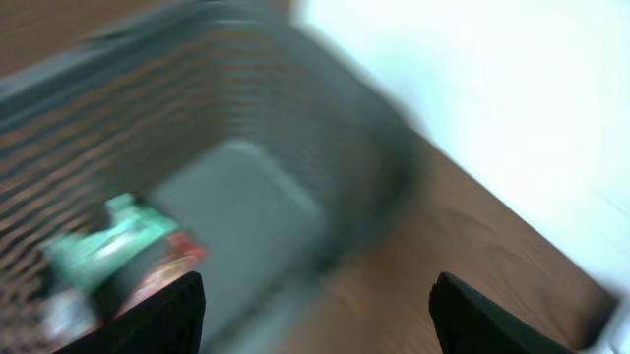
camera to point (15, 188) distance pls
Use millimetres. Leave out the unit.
314
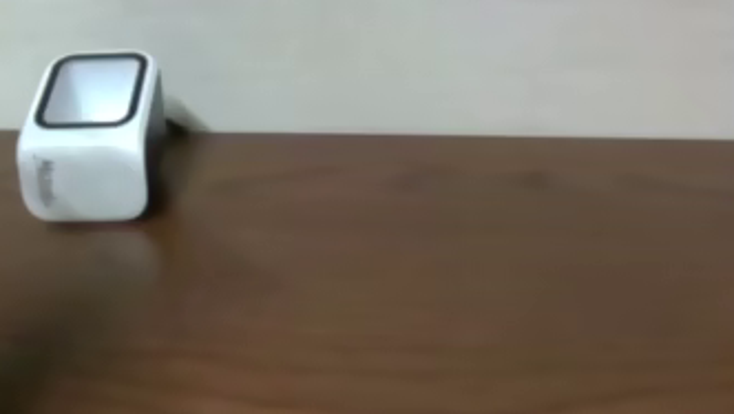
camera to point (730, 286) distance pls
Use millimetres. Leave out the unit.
431
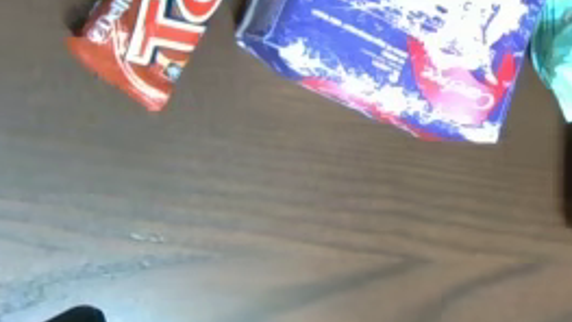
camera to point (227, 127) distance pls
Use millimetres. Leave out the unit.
359
